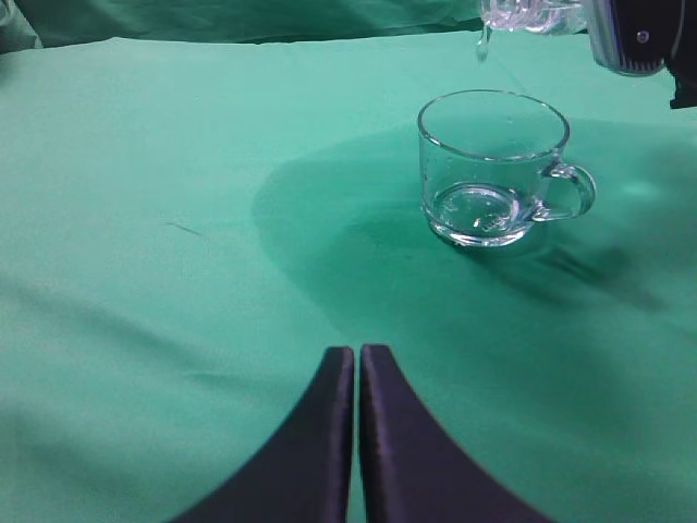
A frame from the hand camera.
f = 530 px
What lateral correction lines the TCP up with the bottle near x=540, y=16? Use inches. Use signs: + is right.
+4.0
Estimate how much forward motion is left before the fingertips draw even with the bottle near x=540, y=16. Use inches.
8.7
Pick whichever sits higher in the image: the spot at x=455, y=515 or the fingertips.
the fingertips
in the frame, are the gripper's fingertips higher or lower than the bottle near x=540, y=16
lower
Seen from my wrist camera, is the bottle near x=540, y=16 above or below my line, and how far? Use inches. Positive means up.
+3.4
